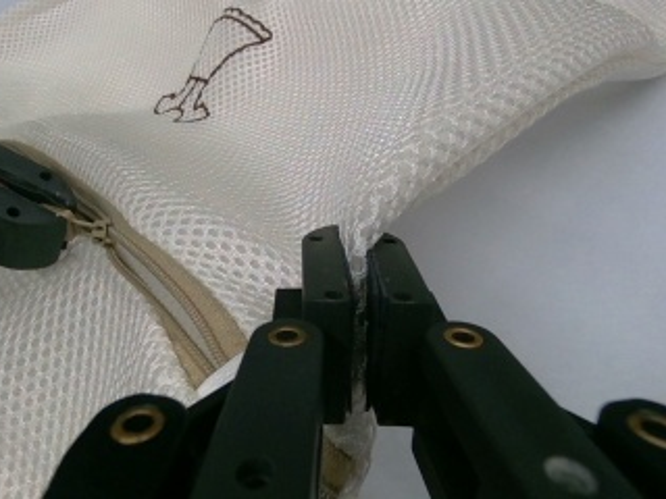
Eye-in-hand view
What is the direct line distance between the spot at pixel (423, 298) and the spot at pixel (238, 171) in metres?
It comes to 0.145 m.
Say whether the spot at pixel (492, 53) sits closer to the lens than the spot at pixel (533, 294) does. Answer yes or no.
Yes.
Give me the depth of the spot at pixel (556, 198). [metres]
Approximately 0.188 m.
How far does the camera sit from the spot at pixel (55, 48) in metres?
Somewhere near 0.265 m.
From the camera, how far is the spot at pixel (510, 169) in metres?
Roughly 0.199 m.
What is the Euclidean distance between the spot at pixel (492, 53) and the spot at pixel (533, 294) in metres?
Looks like 0.083 m.
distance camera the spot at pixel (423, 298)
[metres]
About 0.077 m.
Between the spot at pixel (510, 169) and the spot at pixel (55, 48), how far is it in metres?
About 0.269 m apart.
